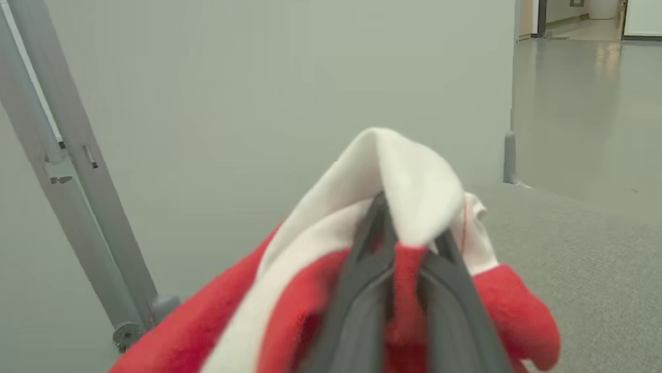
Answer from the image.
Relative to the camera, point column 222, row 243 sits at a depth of 27.9 inches.
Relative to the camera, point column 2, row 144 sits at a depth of 20.0 inches.
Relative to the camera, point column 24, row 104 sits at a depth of 20.1 inches.
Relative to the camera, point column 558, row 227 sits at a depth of 18.0 inches.
